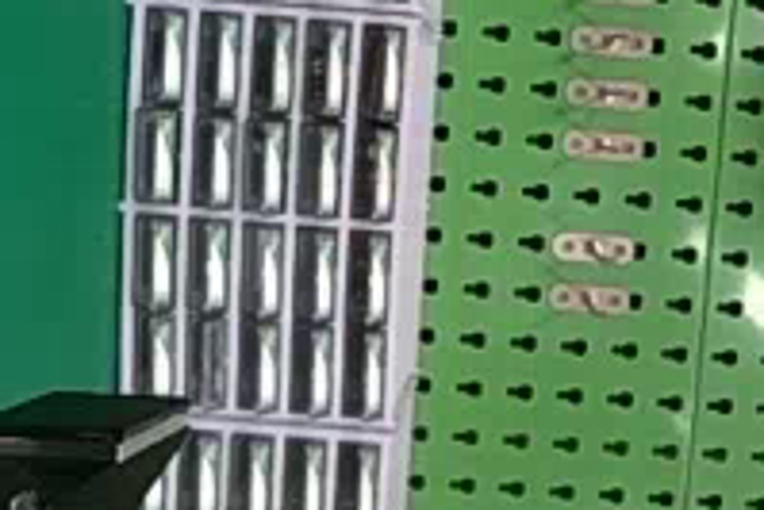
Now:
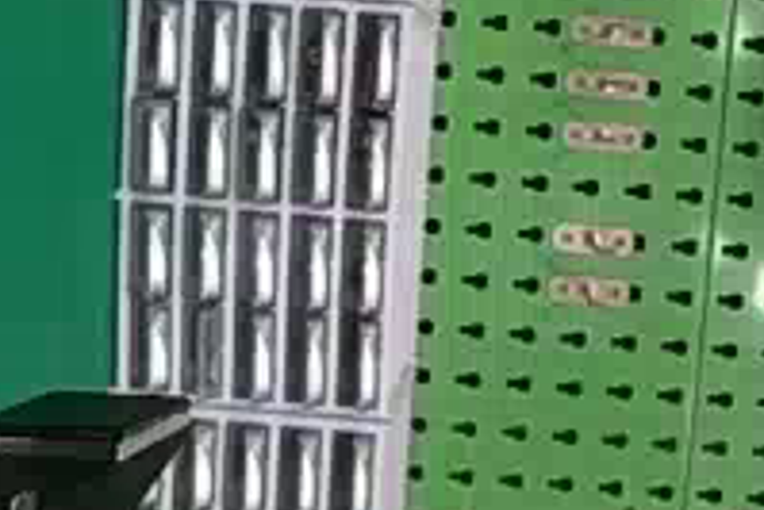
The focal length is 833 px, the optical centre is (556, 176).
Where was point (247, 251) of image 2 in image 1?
[252, 262]
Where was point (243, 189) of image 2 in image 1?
[248, 200]
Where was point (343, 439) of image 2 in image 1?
[348, 449]
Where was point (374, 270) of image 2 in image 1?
[379, 280]
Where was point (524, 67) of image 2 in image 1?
[525, 77]
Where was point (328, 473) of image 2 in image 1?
[333, 484]
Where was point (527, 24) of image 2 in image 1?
[528, 35]
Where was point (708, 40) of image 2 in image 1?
[707, 50]
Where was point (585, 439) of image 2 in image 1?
[585, 446]
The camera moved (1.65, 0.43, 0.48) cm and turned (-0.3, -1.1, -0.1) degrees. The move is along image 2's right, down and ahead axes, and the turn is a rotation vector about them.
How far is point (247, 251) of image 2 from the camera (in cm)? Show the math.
In image 1: (252, 262)
Lens distortion: small
With the camera's turn undone = (252, 262) rotated by (0.3, 1.1, 0.1) degrees = (270, 257)
Parallax in x = 270 - 247 = 23 px
Pixels from centre = 270 - 556 = -286 px
Depth = (focal length · move right - pixels from centre · move ahead) / parallax = (833 · 1.65 - (-286) · 0.48) / 23 = (1374.45 - (-137.28)) / 23 = 1511.73 / 23 = 65.7 cm
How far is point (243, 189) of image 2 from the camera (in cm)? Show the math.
In image 1: (248, 200)
Lens distortion: small
With the camera's turn undone = (248, 200) rotated by (0.3, 1.1, 0.1) degrees = (266, 195)
Parallax in x = 266 - 243 = 23 px
Pixels from centre = 266 - 556 = -290 px
Depth = (focal length · move right - pixels from centre · move ahead) / parallax = (833 · 1.65 - (-290) · 0.48) / 23 = (1374.45 - (-139.2)) / 23 = 1513.65 / 23 = 65.8 cm
